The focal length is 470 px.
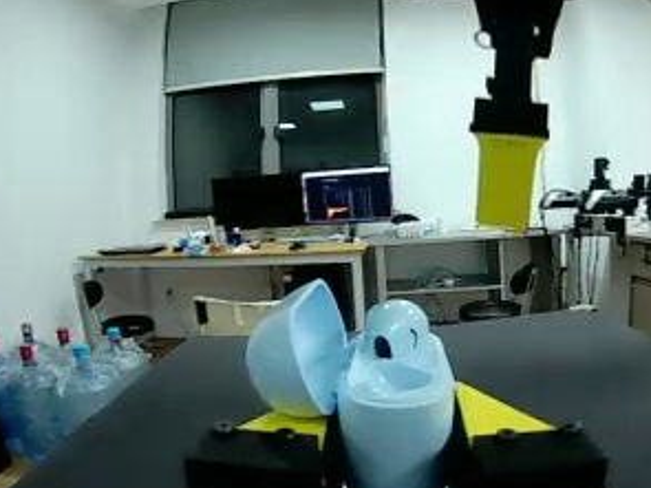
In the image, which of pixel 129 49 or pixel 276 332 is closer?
pixel 276 332

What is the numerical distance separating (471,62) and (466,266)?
4.226 feet

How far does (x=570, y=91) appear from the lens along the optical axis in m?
2.558

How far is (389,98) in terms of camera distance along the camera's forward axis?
2.770 m

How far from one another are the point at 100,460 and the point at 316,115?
2.784 meters

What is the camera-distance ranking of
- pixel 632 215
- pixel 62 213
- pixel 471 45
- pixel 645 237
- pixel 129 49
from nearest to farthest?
pixel 645 237, pixel 632 215, pixel 62 213, pixel 471 45, pixel 129 49

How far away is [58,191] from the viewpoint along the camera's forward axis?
227.3cm

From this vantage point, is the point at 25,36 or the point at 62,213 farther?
the point at 62,213

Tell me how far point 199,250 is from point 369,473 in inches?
91.64

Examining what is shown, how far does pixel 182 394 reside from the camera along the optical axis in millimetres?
501

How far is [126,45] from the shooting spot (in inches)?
113.99

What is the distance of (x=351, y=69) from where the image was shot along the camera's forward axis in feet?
9.207

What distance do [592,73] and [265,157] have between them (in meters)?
2.217

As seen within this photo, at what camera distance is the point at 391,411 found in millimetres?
84

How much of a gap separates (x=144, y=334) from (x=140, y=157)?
1335 mm

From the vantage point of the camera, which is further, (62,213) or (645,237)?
(62,213)

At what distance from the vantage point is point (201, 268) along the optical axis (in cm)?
285.3

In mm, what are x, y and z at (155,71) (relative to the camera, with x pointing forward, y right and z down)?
(2959, -1228, -1172)

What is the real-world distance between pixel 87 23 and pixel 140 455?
9.513 feet

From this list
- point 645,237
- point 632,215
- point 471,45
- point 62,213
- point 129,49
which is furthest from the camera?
point 129,49

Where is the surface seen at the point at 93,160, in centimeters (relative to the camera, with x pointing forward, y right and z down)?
(260.3, -145.5, -48.7)

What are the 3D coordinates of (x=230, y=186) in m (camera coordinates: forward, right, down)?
(2.577, -0.540, -0.316)

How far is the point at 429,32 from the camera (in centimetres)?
270.7
